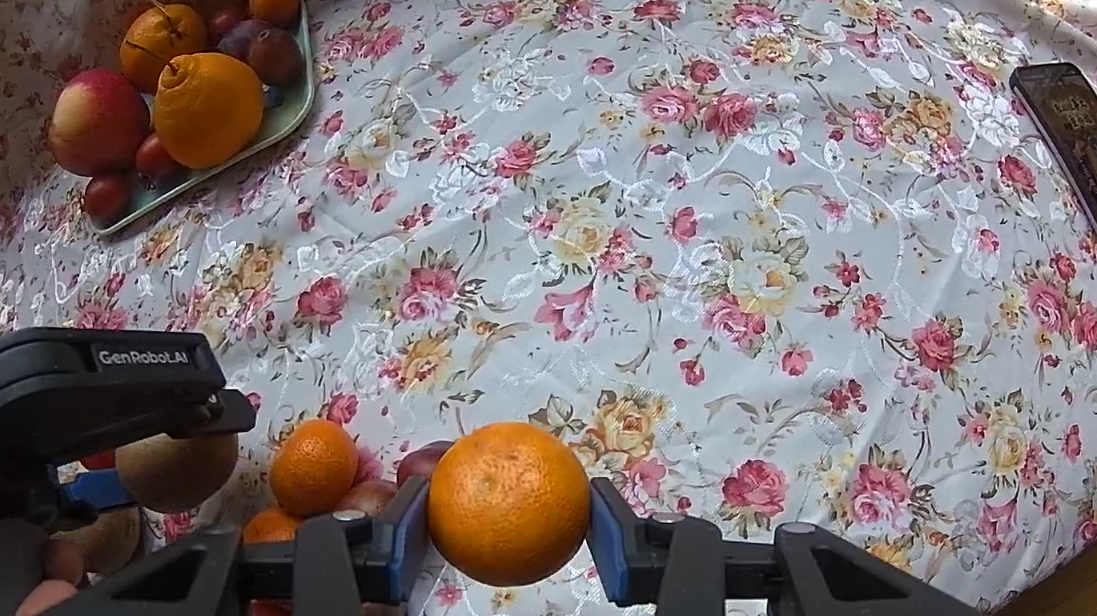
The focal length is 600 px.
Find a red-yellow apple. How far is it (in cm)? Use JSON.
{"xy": [98, 128], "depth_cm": 29.1}
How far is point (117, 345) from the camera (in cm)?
13.3
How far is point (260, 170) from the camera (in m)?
0.313
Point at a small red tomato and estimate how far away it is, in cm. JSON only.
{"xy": [107, 197], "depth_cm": 31.2}
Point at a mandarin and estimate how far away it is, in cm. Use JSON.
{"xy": [508, 504], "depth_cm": 10.9}
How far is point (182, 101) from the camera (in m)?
0.266
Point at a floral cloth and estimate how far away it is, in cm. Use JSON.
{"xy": [668, 161], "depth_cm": 26.0}
